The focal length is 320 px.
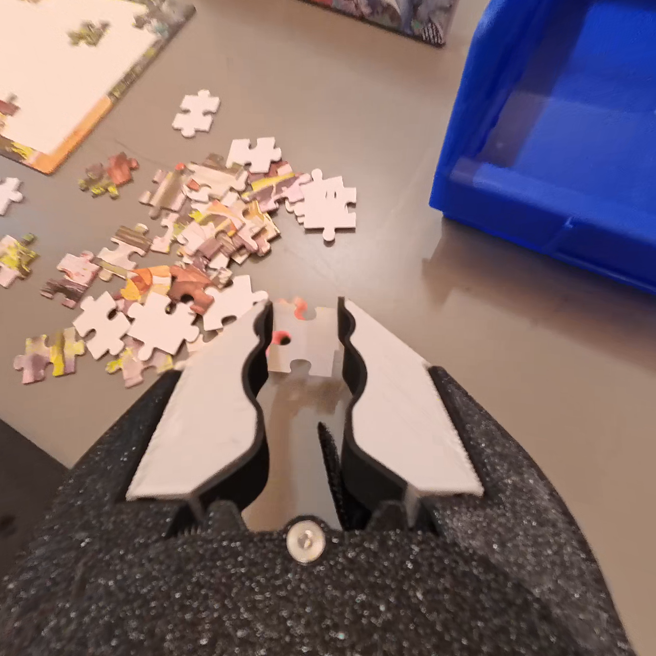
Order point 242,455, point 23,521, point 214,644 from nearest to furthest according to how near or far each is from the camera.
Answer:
point 214,644
point 242,455
point 23,521

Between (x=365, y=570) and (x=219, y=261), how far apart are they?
0.197m

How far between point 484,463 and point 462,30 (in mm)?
344

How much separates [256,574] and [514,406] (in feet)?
0.546

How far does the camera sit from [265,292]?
205mm

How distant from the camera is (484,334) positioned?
0.617 ft

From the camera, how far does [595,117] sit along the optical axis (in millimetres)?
231

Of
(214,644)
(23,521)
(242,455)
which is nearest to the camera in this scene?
(214,644)

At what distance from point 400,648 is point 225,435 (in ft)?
0.157

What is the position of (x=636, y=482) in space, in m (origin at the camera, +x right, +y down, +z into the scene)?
(0.144, 0.073, 0.159)

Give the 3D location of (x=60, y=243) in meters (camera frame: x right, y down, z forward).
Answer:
(-0.198, -0.062, 0.228)

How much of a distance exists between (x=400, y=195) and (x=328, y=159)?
60mm

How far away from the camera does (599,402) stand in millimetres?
172

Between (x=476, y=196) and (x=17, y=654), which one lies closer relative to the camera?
(x=17, y=654)

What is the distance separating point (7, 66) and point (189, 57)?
7.41 inches

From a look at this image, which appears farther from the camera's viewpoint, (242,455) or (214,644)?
(242,455)

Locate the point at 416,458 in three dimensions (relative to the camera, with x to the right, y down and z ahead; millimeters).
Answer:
(19, 28, 69)

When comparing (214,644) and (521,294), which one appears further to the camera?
(521,294)

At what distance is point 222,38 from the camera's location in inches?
11.49

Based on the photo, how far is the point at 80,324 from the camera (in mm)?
203

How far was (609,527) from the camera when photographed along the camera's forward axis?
0.503 ft

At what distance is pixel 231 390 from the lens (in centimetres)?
8.4

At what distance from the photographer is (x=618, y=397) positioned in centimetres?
17.3
